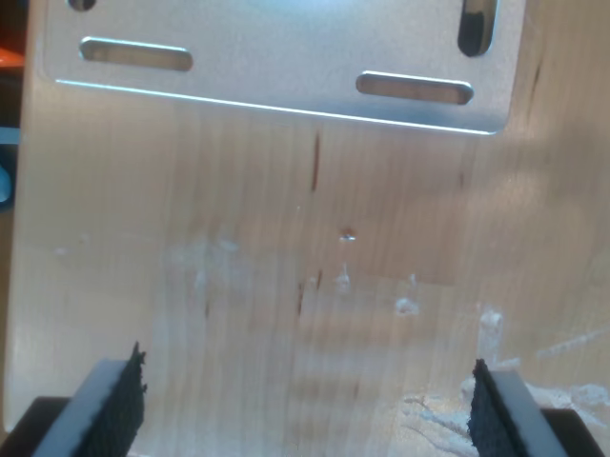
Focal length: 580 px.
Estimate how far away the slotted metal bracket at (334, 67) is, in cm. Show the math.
True span: about 12.9 cm
Edge pixels: (42, 67), (516, 67)
Span in pixels = 516 - 42 = 474 px
Distance = focal length * true span / span in pixels = 580 * 12.9 / 474 = 15.8 cm
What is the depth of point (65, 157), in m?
0.17
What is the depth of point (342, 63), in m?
0.16
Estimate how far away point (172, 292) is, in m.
0.17
